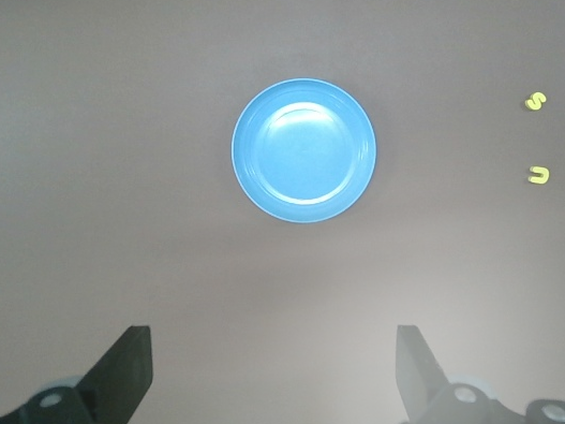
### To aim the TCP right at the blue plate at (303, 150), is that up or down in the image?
Up

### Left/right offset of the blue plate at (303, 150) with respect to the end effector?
13mm right

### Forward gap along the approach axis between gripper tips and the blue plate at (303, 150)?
Roughly 428mm

